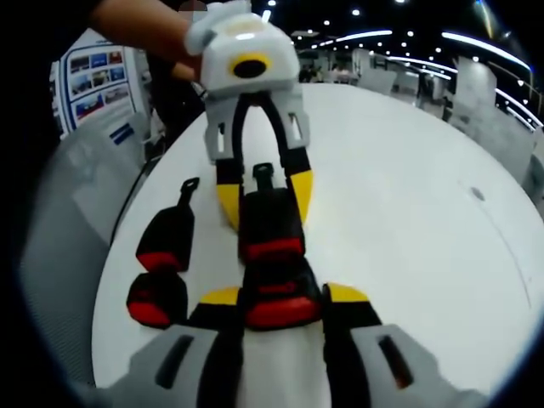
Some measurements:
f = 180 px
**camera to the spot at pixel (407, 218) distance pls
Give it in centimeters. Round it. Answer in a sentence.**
Looking through the camera, the spot at pixel (407, 218) is about 16 cm away.

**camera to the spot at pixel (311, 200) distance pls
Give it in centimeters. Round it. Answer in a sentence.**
Looking through the camera, the spot at pixel (311, 200) is about 20 cm away.

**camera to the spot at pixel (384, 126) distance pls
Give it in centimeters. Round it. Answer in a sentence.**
Looking through the camera, the spot at pixel (384, 126) is about 37 cm away.

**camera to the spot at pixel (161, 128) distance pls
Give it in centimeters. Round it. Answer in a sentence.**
Looking through the camera, the spot at pixel (161, 128) is about 132 cm away.

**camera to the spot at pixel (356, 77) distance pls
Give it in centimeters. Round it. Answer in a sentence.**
Looking through the camera, the spot at pixel (356, 77) is about 351 cm away.

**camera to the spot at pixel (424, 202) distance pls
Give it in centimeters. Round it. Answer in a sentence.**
Looking through the camera, the spot at pixel (424, 202) is about 18 cm away.

